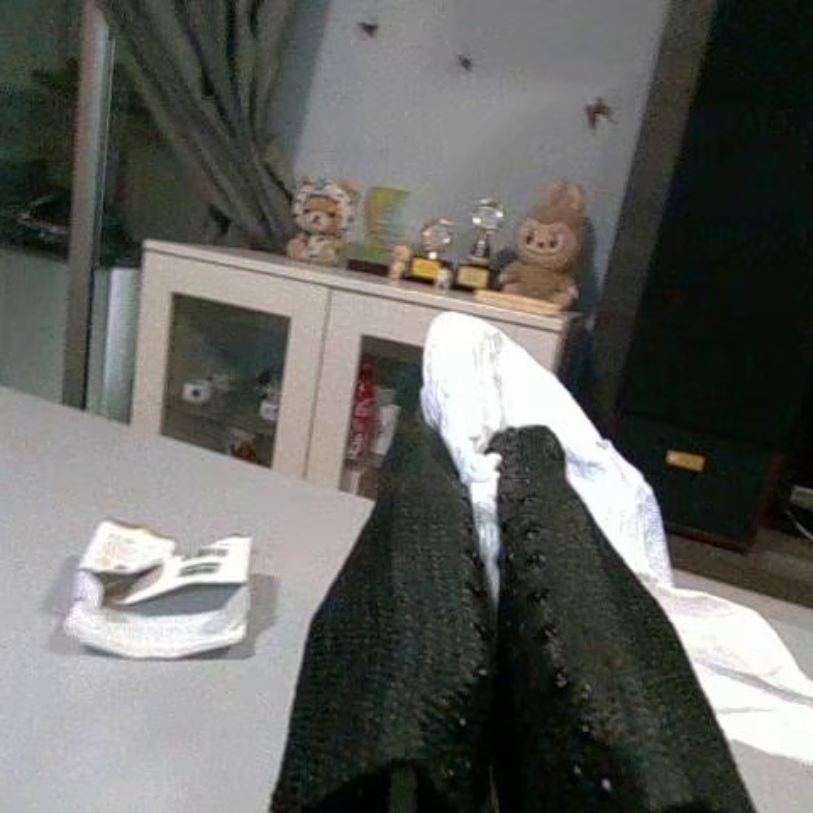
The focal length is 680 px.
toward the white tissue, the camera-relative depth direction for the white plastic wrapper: closer
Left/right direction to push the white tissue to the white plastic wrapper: left.
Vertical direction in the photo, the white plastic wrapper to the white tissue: up.
